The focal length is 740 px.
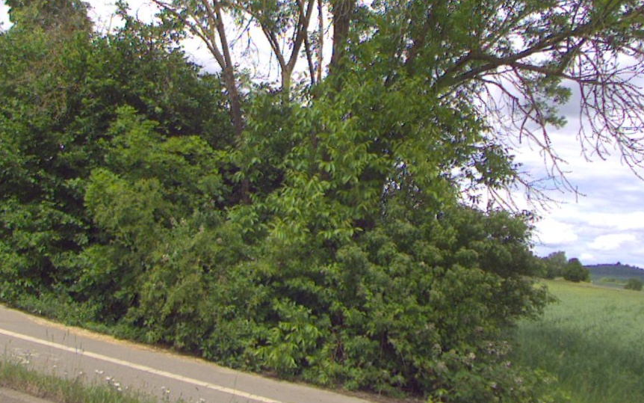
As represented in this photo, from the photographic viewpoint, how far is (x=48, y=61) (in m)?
14.5

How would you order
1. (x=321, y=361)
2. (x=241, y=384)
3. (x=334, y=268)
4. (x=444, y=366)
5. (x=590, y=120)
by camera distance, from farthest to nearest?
(x=590, y=120)
(x=334, y=268)
(x=321, y=361)
(x=444, y=366)
(x=241, y=384)

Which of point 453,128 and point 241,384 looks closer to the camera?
point 241,384

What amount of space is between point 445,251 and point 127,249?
5277 mm

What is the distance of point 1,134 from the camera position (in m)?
15.2

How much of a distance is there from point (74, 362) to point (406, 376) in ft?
16.4

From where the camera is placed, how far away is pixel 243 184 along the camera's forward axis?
14575mm

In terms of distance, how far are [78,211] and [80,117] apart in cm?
181

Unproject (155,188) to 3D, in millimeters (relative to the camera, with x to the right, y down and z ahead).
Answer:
(-2582, -210, 11274)

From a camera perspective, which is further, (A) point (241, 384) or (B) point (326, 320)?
(B) point (326, 320)

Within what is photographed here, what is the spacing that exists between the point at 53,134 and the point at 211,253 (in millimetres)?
4341

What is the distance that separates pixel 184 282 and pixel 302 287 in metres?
1.76

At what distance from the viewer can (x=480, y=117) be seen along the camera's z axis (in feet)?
42.8

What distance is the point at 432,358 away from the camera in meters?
10.8

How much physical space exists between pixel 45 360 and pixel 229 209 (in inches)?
211

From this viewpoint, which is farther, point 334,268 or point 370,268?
point 334,268

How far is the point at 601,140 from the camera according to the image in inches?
415

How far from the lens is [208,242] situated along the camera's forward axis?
1150cm

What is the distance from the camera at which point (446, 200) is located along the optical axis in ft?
36.2

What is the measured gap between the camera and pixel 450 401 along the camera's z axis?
34.6 ft

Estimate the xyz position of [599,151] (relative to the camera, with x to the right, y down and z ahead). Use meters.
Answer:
(3.68, -0.63, 10.45)

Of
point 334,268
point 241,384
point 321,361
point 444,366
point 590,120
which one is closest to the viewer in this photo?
point 241,384

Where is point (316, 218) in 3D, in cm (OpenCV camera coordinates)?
(-10, 25, 1134)
